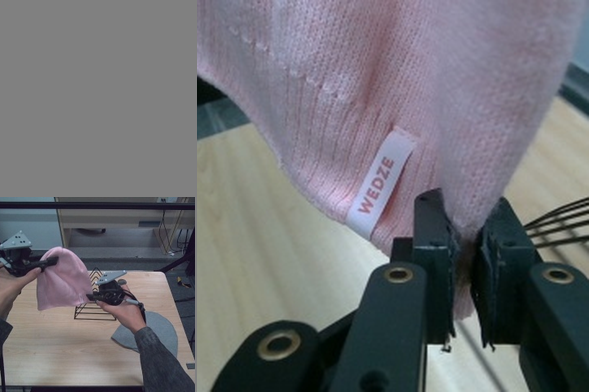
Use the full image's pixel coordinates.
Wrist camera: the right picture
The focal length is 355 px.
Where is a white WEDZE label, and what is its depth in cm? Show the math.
Location: (380, 183)
Endpoints: (368, 175), (394, 188)
Apparent span = √((394 − 368)² + (188 − 175)²) = 29 px
Physical span ≈ 1.2 cm
Distance from the camera = focal length × physical span ÷ apparent span = 355 × 1.2 ÷ 29 = 14.7 cm
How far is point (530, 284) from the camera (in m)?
0.070
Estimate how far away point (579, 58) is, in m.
1.510
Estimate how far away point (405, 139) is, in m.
0.126
